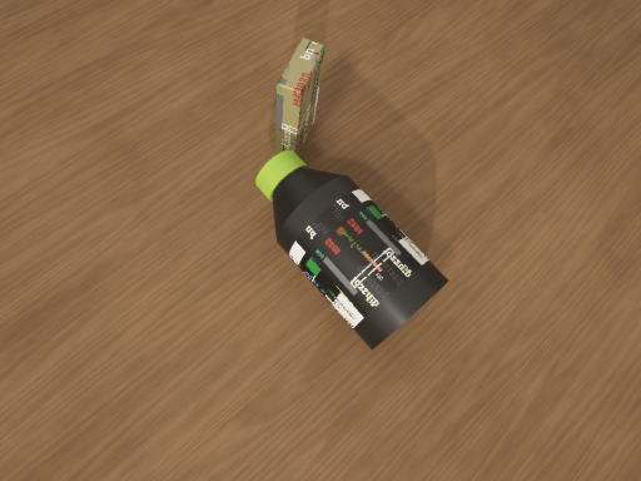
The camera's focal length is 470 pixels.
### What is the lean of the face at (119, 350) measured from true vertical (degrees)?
90

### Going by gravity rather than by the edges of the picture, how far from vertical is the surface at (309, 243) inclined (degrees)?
41

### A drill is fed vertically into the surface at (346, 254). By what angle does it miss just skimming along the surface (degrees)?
63

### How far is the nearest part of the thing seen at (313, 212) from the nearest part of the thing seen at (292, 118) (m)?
0.011

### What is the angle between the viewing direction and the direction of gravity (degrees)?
22

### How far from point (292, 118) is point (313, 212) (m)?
0.063

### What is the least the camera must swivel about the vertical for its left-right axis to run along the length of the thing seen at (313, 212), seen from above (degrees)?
49

